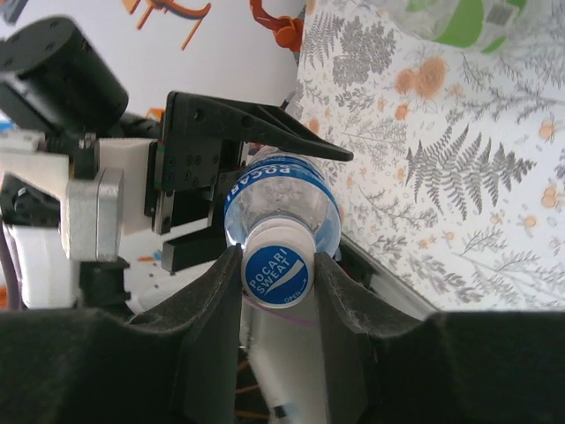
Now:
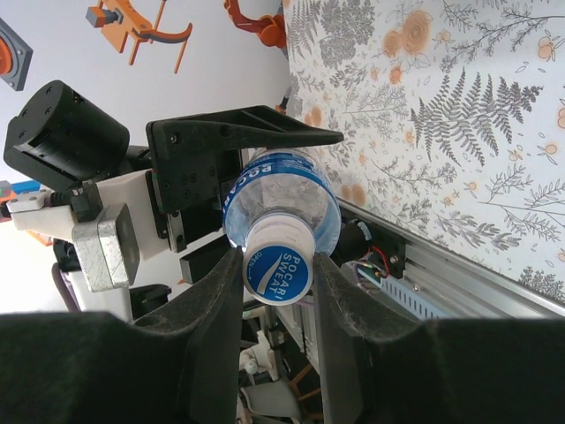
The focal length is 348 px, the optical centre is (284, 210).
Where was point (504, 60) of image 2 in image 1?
[507, 128]
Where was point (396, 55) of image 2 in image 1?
[407, 93]
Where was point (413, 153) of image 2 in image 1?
[401, 190]
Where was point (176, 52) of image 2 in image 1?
[187, 28]
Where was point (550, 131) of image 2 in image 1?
[533, 205]
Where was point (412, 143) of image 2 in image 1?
[402, 180]
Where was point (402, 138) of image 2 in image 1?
[393, 173]
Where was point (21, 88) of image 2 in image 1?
[14, 20]
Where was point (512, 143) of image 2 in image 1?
[496, 207]
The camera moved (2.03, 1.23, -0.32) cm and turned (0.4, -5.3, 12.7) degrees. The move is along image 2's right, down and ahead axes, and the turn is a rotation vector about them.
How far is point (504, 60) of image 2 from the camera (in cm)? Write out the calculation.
Match in image 1: (507, 128)
Lens distortion: small
Without the rotation = (507, 128) rotated by (-0.4, 5.3, -12.7) degrees = (529, 72)
Parallax in x = 529 − 504 = 25 px
Pixels from centre = 529 − 284 = 245 px
Depth = (focal length × move right − pixels from centre × move ahead) / parallax = (348 × 2.03 − 245 × (-0.32)) / 25 = (706.44 − (-78.4)) / 25 = 784.84 / 25 = 31.4 cm
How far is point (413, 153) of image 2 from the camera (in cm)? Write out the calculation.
Match in image 1: (401, 190)
Lens distortion: small
Without the rotation = (401, 190) rotated by (-0.4, 5.3, -12.7) degrees = (430, 162)
Parallax in x = 430 − 413 = 17 px
Pixels from centre = 430 − 284 = 146 px
Depth = (focal length × move right − pixels from centre × move ahead) / parallax = (348 × 2.03 − 146 × (-0.32)) / 17 = (706.44 − (-46.72)) / 17 = 753.16 / 17 = 44.3 cm
